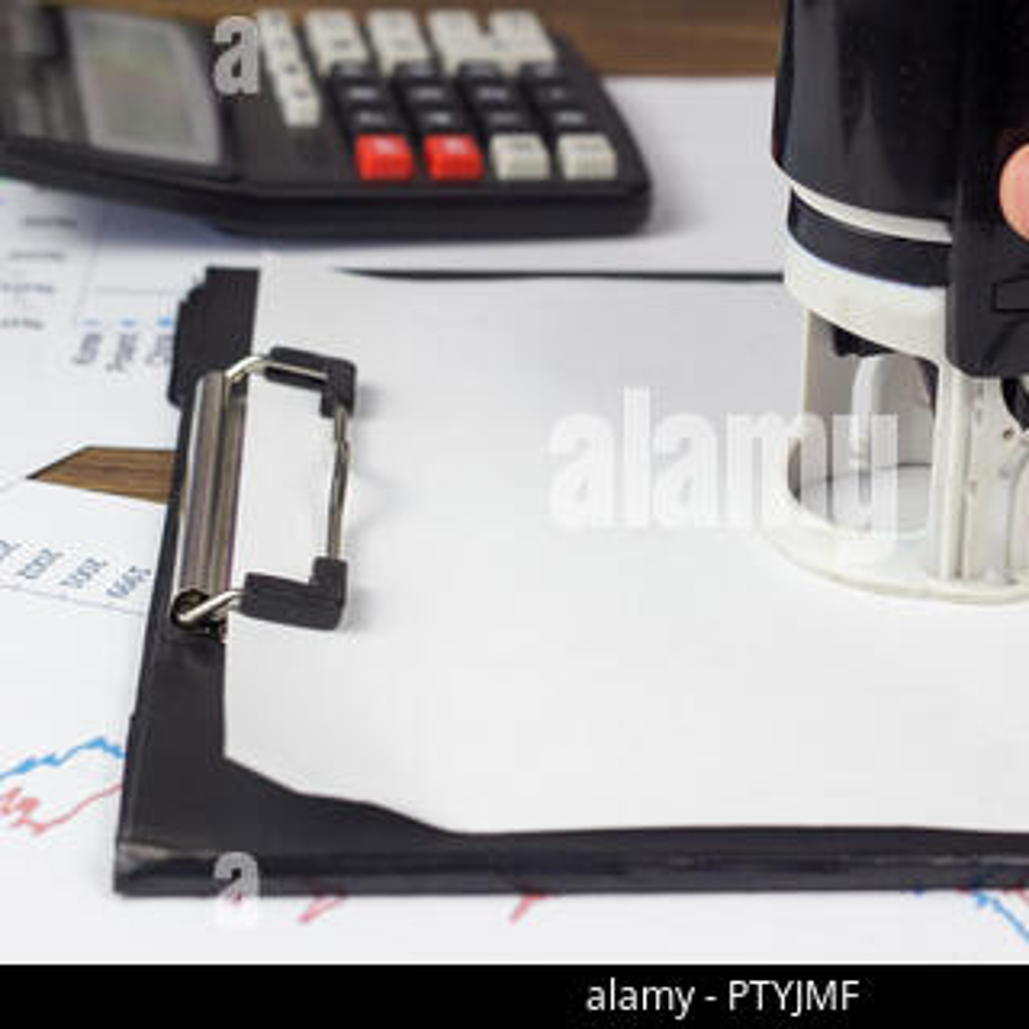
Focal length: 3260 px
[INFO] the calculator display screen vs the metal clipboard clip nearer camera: the metal clipboard clip
